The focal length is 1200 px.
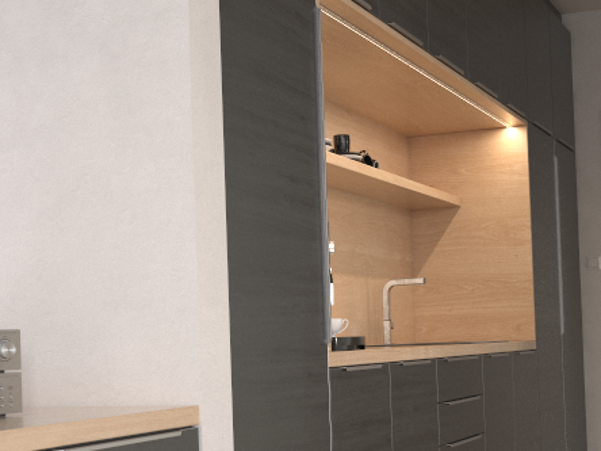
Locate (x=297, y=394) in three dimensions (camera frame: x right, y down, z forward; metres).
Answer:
(-0.01, 0.44, 3.08)

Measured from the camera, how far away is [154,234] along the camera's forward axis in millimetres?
2671

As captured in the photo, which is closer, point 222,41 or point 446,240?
point 222,41

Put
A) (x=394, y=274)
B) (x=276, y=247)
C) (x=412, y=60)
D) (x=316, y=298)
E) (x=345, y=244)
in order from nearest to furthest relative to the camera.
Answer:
1. (x=276, y=247)
2. (x=316, y=298)
3. (x=412, y=60)
4. (x=345, y=244)
5. (x=394, y=274)

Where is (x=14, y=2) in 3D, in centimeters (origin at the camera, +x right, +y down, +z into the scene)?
(-68, -52, 287)

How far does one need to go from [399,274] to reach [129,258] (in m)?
3.18

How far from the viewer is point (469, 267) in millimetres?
5826

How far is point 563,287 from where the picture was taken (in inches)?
251

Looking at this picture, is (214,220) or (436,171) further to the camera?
(436,171)

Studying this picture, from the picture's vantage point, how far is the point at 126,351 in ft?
8.79

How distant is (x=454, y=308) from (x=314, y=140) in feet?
8.88

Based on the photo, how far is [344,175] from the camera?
4638mm

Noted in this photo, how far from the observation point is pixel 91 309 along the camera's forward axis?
2723 mm

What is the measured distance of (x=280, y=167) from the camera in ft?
10.1

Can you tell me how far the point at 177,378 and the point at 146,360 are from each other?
88mm

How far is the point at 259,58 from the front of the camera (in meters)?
3.01

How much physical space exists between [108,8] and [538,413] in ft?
11.6

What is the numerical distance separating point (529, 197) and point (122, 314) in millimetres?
3415

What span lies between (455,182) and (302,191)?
279 cm

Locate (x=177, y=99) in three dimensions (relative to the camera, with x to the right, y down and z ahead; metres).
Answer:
(-0.27, -0.28, 2.67)

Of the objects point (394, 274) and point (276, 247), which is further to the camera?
point (394, 274)

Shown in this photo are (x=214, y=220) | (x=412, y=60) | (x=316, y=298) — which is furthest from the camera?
(x=412, y=60)

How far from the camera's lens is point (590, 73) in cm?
690
